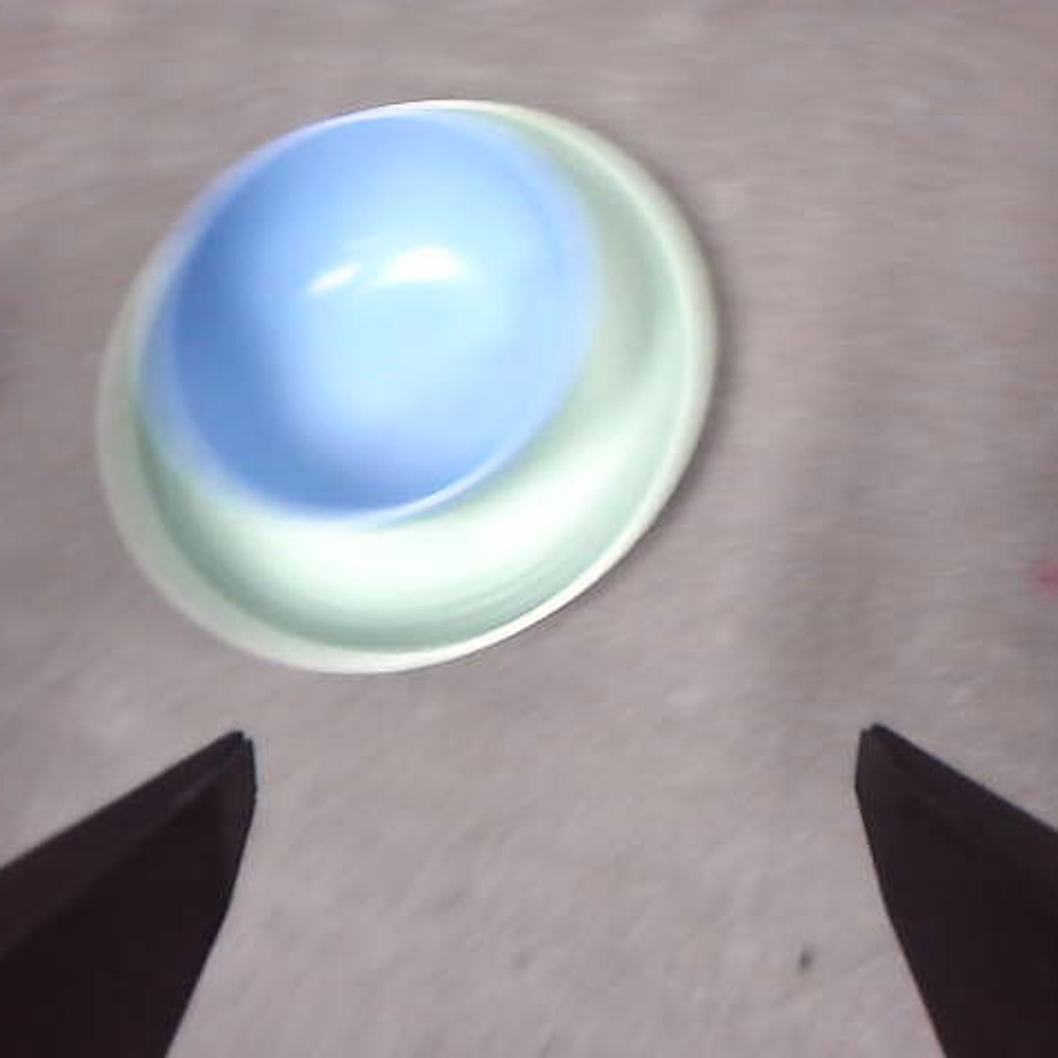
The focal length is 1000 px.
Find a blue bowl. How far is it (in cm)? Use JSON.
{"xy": [372, 325], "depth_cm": 36.4}
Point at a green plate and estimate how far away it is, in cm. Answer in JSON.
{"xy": [427, 590], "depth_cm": 32.8}
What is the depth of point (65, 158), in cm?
40.9
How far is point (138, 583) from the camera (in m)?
0.352
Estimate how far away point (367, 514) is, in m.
0.307
